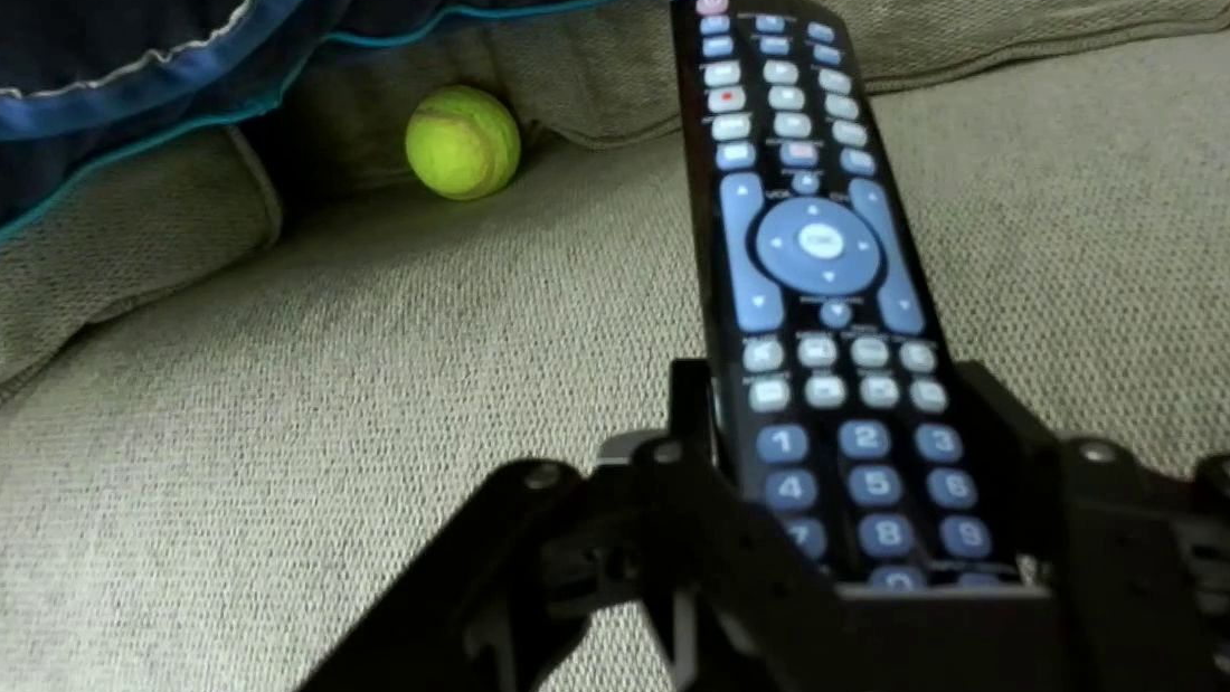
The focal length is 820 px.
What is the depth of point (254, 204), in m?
0.442
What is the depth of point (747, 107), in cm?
19.6
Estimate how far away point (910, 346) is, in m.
0.161
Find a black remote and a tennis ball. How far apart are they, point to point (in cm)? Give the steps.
Black remote: at (822, 240), depth ≈ 17.3 cm
Tennis ball: at (463, 142), depth ≈ 45.0 cm
Offset across the image ≈ 16.7 cm
Depth offset = 45.0 − 17.3 = 27.7 cm
Distance = √(offset across the image² + depth offset²) = √(16.7² + 27.7²) = 32.3 cm
